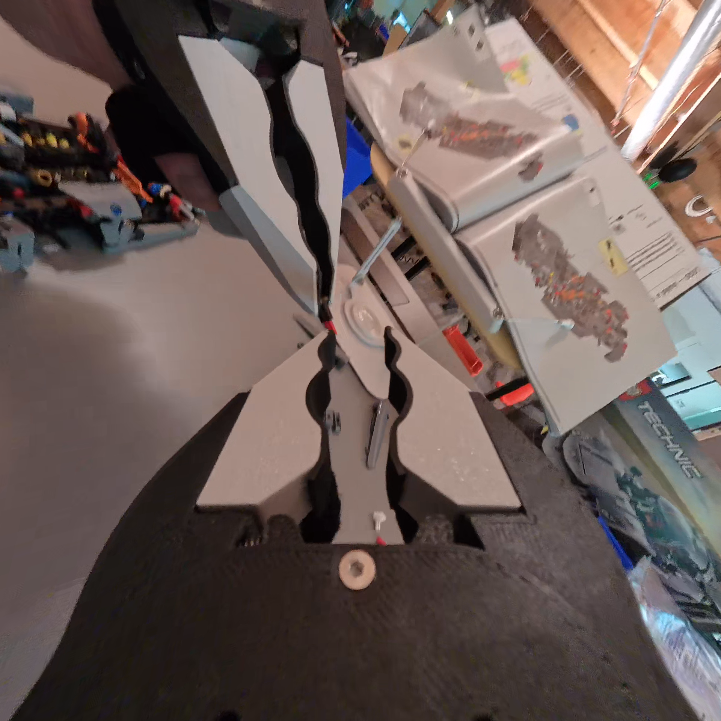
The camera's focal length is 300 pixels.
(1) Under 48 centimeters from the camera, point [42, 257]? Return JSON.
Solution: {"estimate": true}
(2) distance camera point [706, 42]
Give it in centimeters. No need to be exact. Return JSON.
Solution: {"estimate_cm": 237}
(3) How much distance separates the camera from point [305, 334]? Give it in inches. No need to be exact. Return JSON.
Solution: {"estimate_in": 14}
